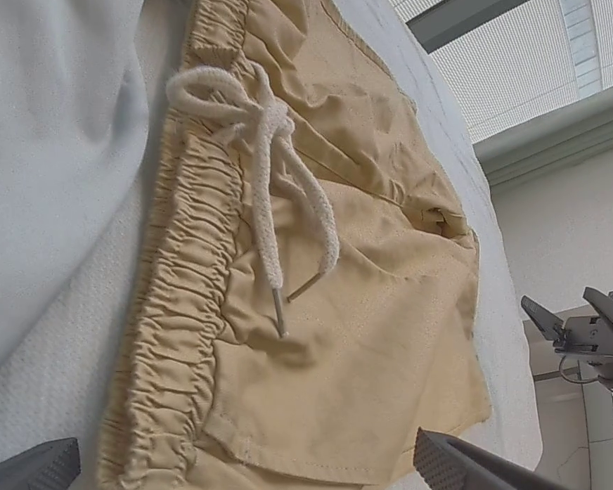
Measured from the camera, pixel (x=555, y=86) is 1.59 m away.
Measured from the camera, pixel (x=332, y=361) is 0.18 m away.
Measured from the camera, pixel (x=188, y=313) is 0.12 m away.
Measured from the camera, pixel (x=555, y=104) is 1.68 m away.
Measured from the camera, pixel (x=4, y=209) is 0.06 m away.
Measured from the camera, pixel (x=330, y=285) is 0.20 m away.
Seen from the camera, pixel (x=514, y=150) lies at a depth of 1.79 m.
